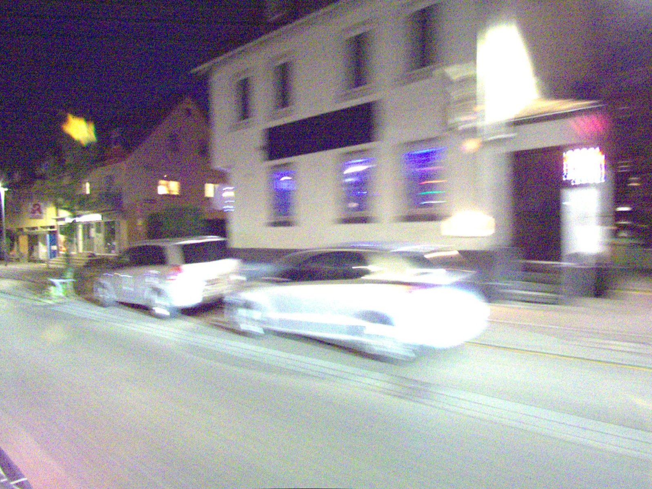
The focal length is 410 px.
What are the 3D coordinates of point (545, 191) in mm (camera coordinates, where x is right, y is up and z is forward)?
(6210, 1469, 11814)

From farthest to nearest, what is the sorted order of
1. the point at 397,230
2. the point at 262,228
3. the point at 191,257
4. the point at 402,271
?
the point at 262,228, the point at 397,230, the point at 191,257, the point at 402,271

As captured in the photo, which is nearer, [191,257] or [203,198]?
[191,257]

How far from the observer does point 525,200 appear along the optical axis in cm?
1001

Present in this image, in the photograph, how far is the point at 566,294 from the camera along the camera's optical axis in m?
7.83

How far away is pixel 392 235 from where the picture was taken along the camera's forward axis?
391 inches

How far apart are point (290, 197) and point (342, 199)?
2.02 meters

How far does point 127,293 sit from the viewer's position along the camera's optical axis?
885 centimetres

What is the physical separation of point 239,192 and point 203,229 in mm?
2777

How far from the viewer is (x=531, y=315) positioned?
7.31 meters

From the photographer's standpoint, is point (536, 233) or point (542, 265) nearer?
point (542, 265)

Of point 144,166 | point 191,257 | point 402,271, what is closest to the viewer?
point 402,271

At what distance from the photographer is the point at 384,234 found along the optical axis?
10.1 meters

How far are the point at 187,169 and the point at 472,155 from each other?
2453 centimetres

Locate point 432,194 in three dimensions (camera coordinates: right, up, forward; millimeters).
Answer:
(2432, 1106, 9446)

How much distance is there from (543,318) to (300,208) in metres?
6.78

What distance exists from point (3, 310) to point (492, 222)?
12025 mm

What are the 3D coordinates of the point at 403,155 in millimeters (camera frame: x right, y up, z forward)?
(1823, 2041, 9687)

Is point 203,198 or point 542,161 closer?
point 542,161

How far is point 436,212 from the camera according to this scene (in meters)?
9.21

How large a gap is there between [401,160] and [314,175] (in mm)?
2664

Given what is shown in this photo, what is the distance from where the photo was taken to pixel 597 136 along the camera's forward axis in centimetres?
940

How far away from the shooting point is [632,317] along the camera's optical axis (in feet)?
22.6
